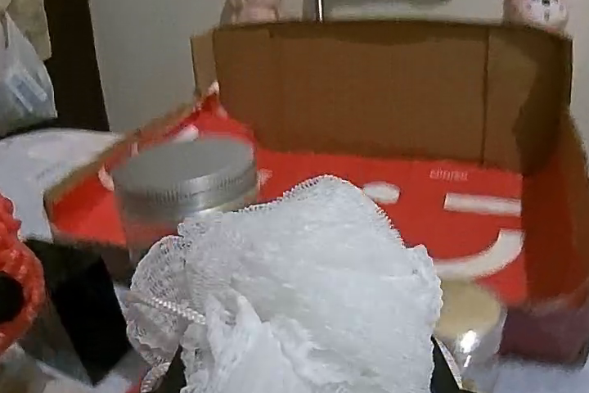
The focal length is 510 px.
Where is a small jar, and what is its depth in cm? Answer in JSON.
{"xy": [170, 184], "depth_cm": 16.9}
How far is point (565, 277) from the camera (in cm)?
27.5
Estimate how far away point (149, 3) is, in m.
1.48
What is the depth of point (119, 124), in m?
1.75
